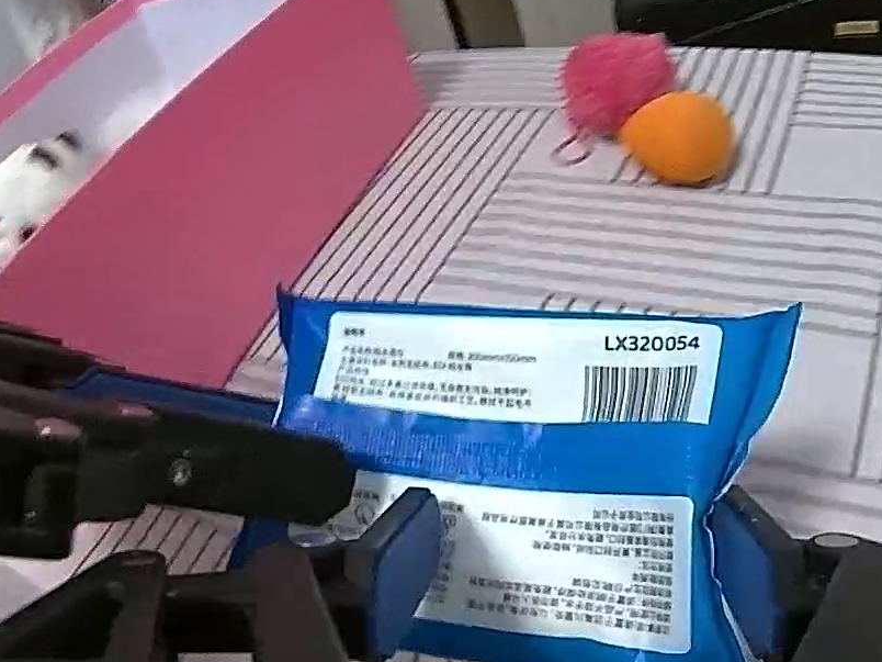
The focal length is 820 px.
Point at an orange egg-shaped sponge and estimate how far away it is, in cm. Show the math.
Position in the image: (675, 136)
Endpoints: (677, 91), (677, 186)
Size in pixels = 186 - 91 = 95 px
True size ~ 4.2 cm
Depth = focal length * true size / size in pixels = 820 * 4.2 / 95 = 36.3 cm
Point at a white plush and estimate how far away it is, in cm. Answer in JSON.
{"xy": [19, 201], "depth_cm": 35.0}
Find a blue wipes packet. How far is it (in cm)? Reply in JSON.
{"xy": [532, 442], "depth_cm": 15.4}
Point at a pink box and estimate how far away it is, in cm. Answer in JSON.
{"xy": [226, 178], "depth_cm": 31.7}
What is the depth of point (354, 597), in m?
0.097
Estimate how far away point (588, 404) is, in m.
0.154
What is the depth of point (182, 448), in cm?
12.7
